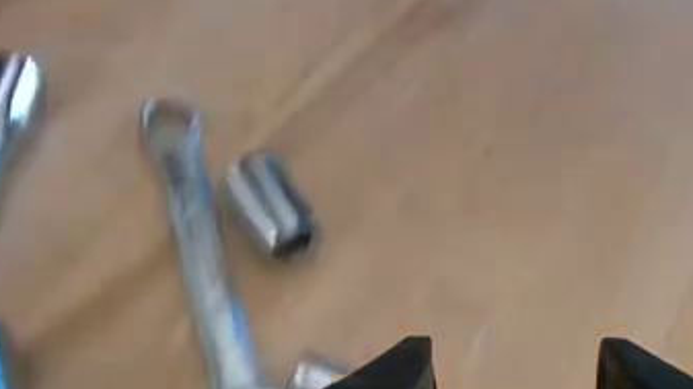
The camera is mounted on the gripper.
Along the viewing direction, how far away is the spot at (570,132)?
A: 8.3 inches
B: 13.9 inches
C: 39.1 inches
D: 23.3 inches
A
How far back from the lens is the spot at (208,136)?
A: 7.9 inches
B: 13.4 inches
A
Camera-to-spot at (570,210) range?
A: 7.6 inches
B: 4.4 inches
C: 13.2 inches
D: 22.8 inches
A
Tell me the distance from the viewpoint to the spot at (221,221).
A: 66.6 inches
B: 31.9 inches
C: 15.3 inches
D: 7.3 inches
D
